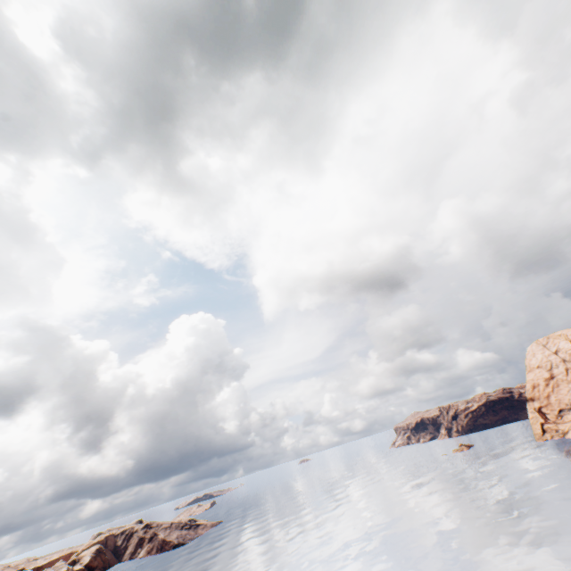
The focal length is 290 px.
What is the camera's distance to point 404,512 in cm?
6353

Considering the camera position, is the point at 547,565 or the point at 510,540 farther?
the point at 510,540

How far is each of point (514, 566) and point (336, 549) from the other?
32.9m

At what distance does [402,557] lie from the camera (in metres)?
44.5

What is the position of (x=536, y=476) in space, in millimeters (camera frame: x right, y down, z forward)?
(52341, 39884, 59500)

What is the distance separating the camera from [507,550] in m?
37.7

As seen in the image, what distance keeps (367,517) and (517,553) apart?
130 feet

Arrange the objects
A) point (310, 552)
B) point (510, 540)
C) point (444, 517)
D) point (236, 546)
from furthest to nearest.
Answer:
point (236, 546)
point (310, 552)
point (444, 517)
point (510, 540)

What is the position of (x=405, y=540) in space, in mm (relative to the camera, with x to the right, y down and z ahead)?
(21029, 44637, 50031)

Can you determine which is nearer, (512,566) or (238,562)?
(512,566)

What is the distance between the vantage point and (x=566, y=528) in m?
38.2

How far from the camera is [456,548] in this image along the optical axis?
42094mm

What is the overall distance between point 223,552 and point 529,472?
3095 inches

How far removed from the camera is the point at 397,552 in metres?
46.5

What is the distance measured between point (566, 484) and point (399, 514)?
31.8 meters

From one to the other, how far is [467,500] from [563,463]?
2412 centimetres

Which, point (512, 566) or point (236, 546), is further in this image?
point (236, 546)

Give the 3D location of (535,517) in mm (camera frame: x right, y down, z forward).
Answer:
(38267, 35402, 43656)

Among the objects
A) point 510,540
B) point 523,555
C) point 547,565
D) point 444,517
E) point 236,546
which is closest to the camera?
point 547,565

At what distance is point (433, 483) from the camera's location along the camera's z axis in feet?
259

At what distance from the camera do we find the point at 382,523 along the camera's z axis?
6138 centimetres

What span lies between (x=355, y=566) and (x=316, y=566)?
900 cm

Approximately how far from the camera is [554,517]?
41.8 meters
